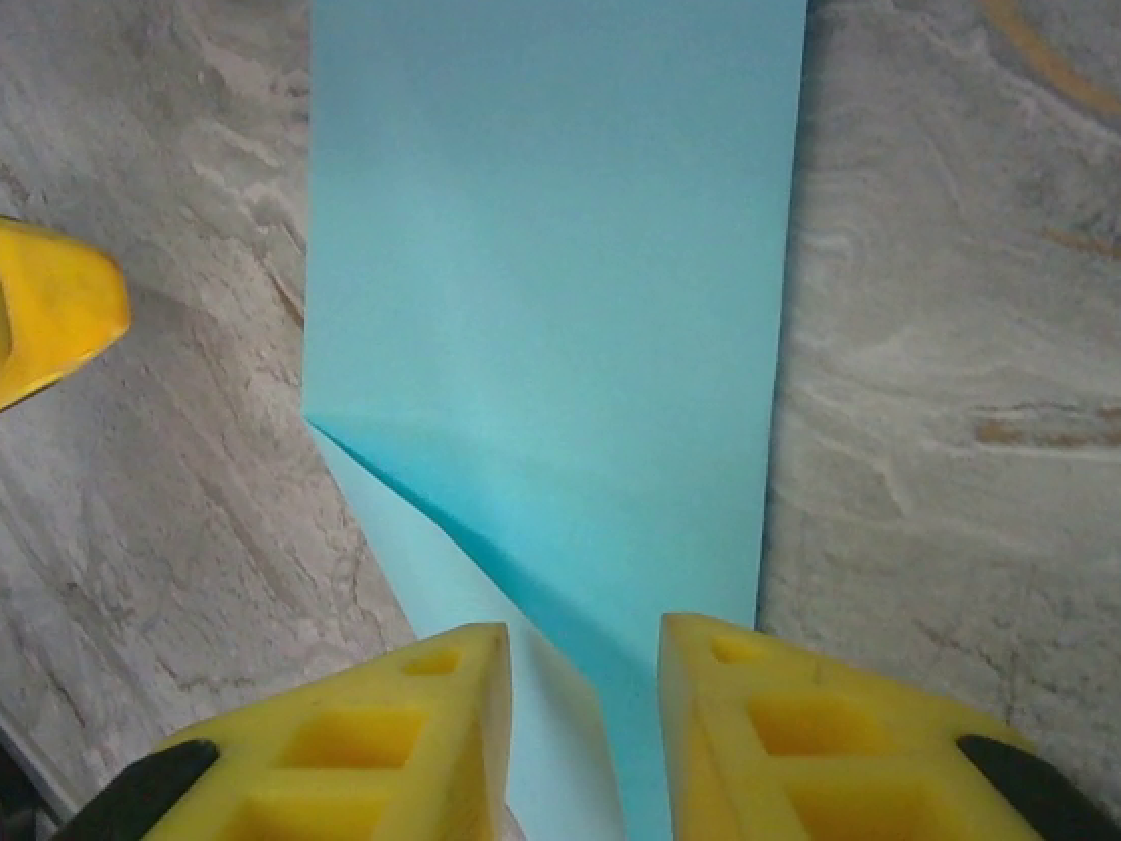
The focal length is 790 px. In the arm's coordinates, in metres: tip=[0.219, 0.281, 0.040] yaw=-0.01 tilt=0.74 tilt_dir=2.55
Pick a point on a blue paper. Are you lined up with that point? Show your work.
Blue paper: at (555, 99)
Spot straight below the gripper: (685, 597)
Offset right in the image ≈ -0.019 m
Offset up in the image ≈ 0.073 m
Image right, in the arm's axes = (cos(yaw), sin(yaw)) = (cos(-0.01), sin(-0.01)) = (1.000, -0.010)
Image up, in the arm's axes = (-sin(yaw), cos(yaw)) = (0.010, 1.000)
Move = offset right · image right + offset up · image up = -0.019 · (1.000, -0.010) + 0.073 · (0.010, 1.000) = (-0.018, 0.073) m
New position = tip + move = (0.219, 0.281) + (-0.018, 0.073) = (0.201, 0.354) m
Distance to move = √((-0.018)² + 0.073²) = 0.075 m
Lined up (within 0.02 m)? 0.075 ≥ 0.02, so no
